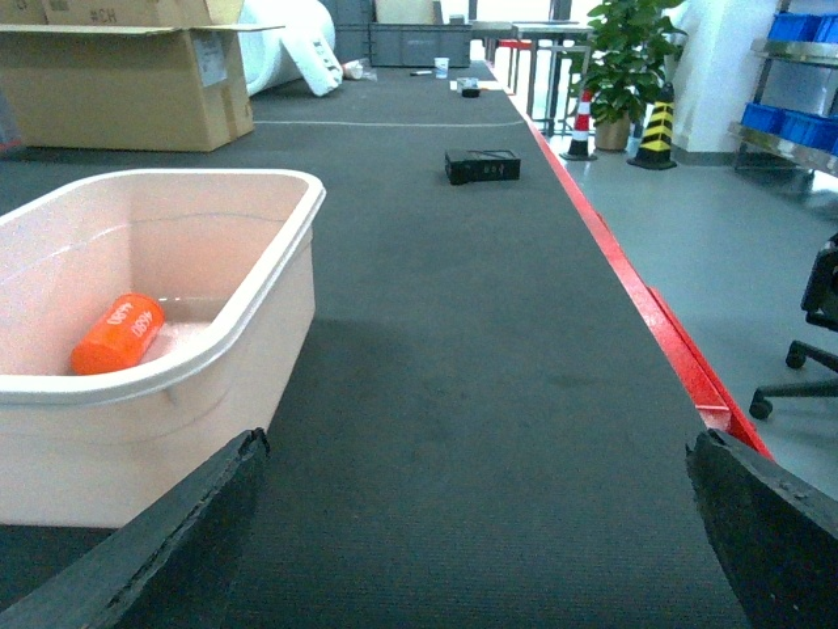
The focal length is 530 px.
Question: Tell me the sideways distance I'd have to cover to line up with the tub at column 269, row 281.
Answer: 11.2cm left to line up with the tub at column 269, row 281.

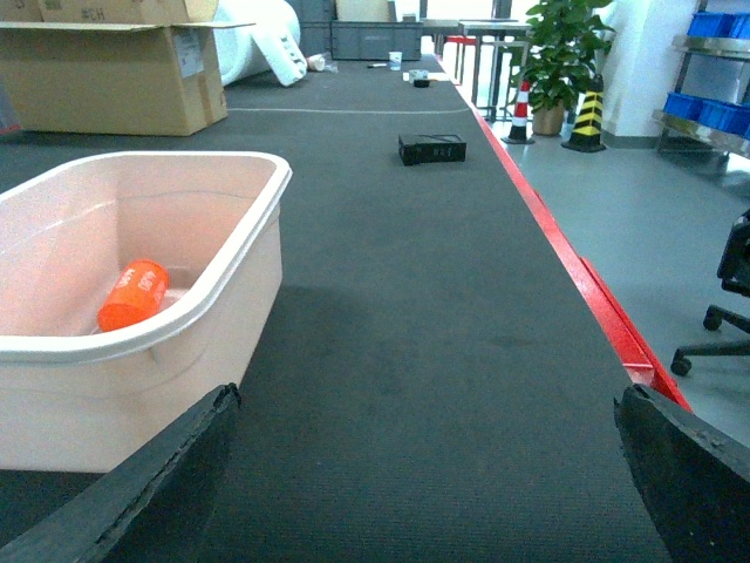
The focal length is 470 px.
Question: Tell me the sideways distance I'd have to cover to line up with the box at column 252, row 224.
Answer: 11.0cm left to line up with the box at column 252, row 224.

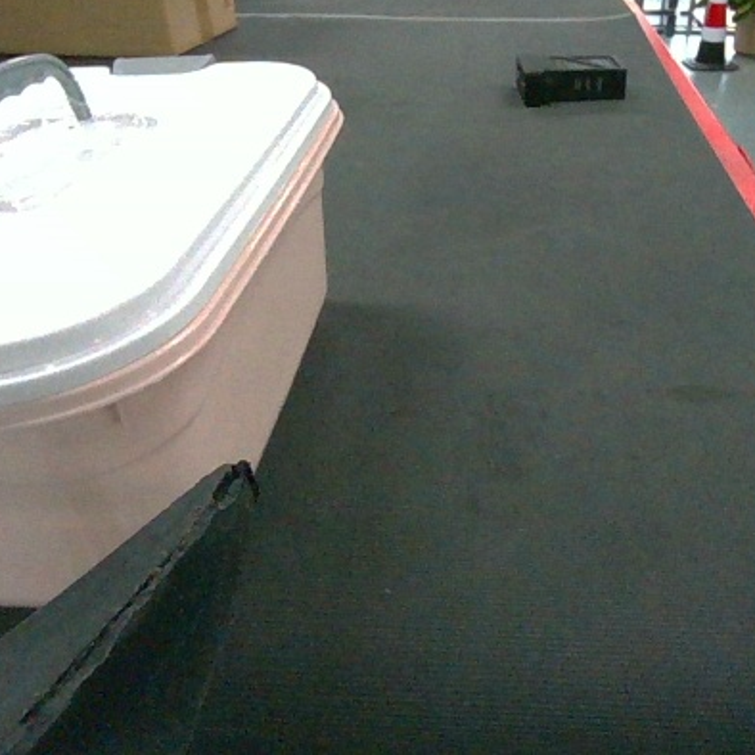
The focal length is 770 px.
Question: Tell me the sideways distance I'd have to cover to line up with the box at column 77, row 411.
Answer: 13.8cm left to line up with the box at column 77, row 411.

